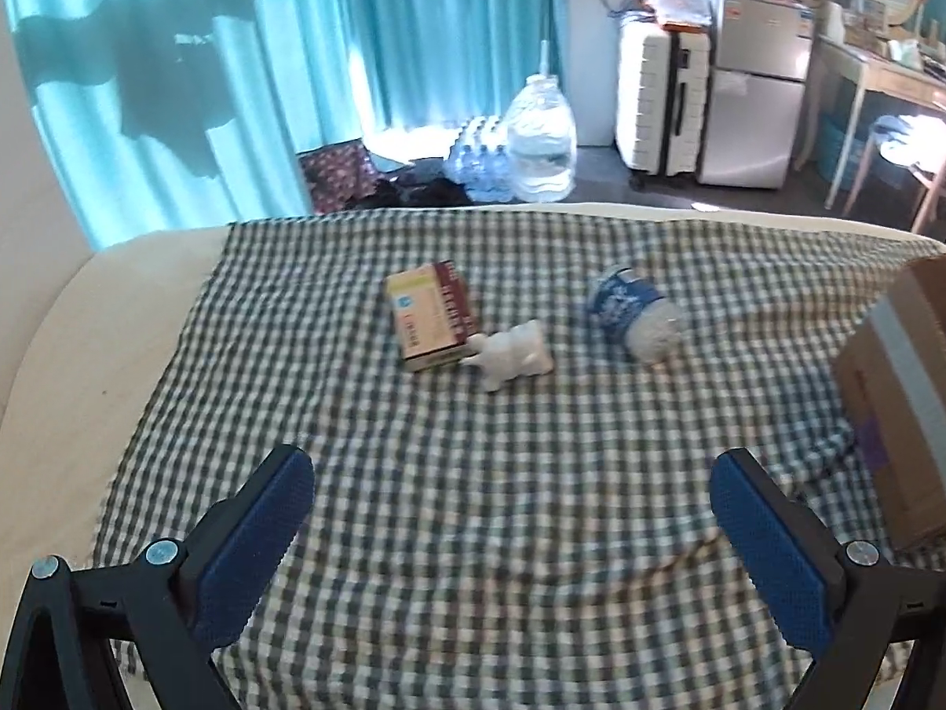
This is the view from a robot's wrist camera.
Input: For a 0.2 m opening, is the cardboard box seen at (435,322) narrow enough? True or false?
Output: True.
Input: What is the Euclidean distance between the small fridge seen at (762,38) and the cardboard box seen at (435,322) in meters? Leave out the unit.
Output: 1.655
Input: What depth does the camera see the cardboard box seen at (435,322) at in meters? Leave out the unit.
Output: 0.461
